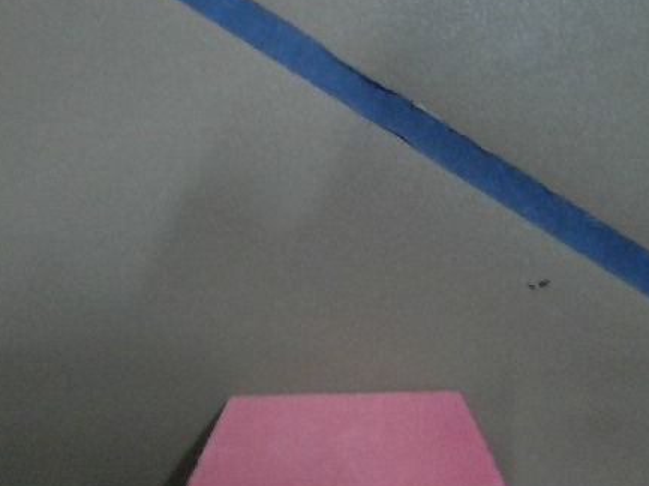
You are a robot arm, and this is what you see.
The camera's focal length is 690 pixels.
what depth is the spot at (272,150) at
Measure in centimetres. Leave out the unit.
17.9
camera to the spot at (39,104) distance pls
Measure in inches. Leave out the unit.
7.0
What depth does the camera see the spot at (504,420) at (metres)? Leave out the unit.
0.186
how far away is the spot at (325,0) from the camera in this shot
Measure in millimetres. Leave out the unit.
174
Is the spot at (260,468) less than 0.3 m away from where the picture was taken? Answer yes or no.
Yes.
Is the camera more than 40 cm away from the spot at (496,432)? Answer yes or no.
No.
